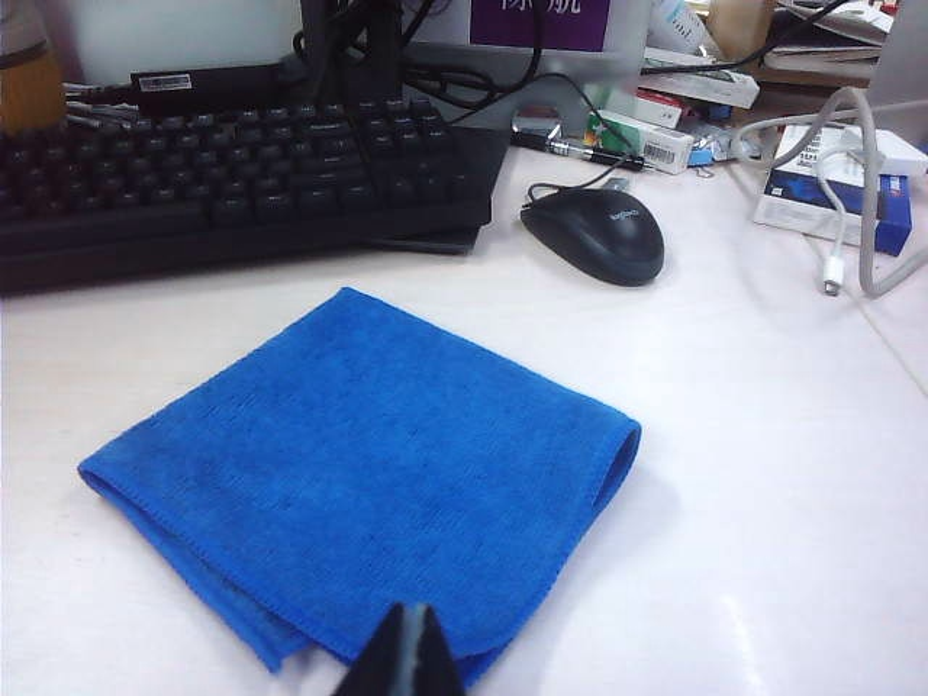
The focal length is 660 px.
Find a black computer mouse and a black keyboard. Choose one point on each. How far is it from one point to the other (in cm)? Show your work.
Black computer mouse: at (593, 234), depth ≈ 39.4 cm
Black keyboard: at (234, 176), depth ≈ 40.2 cm
Gap in the image plane ≈ 22.1 cm
Depth gap = 40.2 - 39.4 = 0.8 cm
Distance = √(gap in the image plane² + depth gap²) = √(22.1² + 0.8²) = 22.1 cm
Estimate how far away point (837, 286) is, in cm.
39.9
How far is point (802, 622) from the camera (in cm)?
22.9
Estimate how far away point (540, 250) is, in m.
0.432
